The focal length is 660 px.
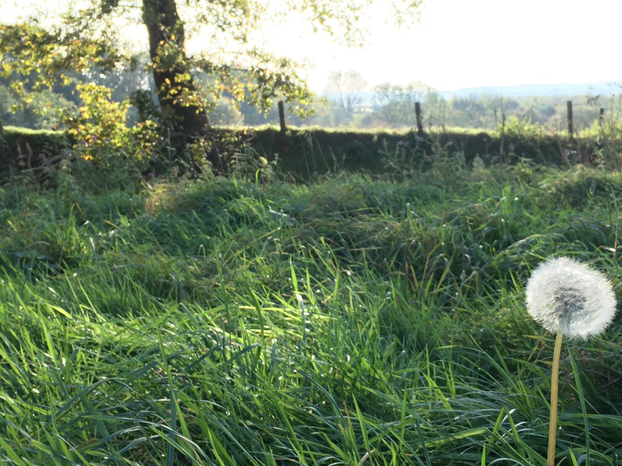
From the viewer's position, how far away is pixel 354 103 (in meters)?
55.4

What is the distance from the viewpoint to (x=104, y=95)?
1071 cm

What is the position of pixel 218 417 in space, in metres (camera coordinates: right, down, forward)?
(-0.26, 0.52, 1.99)

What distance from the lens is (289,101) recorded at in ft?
40.3

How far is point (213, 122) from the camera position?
48.7 feet

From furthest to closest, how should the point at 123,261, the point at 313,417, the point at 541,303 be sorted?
the point at 123,261 → the point at 313,417 → the point at 541,303

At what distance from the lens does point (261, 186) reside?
6.53m

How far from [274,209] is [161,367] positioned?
2948mm

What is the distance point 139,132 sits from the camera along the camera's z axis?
9.81 m

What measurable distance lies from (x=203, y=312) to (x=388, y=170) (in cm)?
767

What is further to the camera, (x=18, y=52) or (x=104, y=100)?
(x=18, y=52)

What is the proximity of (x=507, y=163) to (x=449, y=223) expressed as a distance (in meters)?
3.14

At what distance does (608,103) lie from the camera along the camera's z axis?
7673 mm

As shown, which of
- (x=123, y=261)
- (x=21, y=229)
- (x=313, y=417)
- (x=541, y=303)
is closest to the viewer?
(x=541, y=303)

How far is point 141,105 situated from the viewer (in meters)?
10.8

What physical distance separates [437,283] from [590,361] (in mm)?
1445

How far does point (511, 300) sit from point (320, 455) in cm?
126

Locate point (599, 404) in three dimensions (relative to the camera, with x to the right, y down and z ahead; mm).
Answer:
(933, 555, 2135)

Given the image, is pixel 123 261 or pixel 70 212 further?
pixel 70 212

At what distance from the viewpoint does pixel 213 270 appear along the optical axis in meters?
3.91

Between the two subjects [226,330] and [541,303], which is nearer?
[541,303]

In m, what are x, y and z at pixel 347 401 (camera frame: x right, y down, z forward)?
(0.12, 0.52, 2.14)

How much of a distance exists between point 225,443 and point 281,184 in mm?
4298
